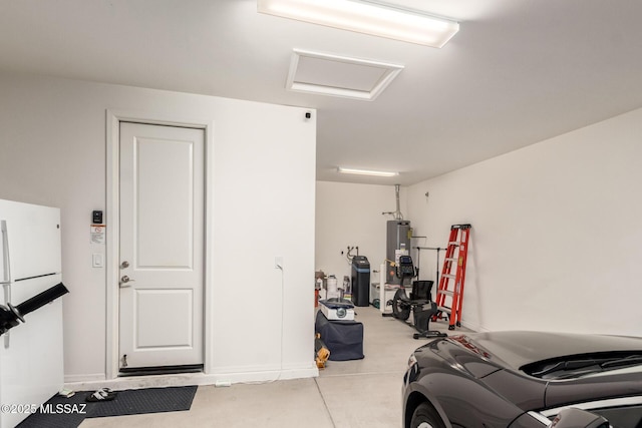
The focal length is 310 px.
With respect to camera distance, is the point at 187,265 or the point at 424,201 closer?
the point at 187,265

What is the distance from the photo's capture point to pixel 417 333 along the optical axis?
459 cm

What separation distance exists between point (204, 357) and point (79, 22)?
282 cm

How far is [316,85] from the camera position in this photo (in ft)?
8.96

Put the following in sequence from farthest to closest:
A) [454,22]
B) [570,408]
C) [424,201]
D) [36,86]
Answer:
1. [424,201]
2. [36,86]
3. [454,22]
4. [570,408]

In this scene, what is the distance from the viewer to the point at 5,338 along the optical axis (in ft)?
6.70

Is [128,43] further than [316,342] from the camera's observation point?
No

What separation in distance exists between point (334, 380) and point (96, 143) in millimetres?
3203

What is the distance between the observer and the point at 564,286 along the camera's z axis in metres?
3.64

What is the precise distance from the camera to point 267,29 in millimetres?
1946

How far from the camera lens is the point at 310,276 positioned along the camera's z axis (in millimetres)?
3240

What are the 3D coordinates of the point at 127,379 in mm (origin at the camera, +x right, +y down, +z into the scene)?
(-1738, 1490, 2756)

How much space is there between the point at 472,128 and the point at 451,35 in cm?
206

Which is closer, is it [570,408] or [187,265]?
[570,408]

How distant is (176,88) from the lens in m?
2.85

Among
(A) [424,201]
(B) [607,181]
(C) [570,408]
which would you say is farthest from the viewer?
(A) [424,201]

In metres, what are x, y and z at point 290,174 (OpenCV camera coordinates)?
(-0.32, -0.41, 3.19)

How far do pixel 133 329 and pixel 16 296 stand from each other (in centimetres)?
96

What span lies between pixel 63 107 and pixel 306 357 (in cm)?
328

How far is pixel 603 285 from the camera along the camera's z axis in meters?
3.22

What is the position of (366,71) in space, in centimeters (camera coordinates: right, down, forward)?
(37, -114, 246)

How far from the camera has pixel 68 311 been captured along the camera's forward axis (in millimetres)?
2705

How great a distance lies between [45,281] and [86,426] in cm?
114
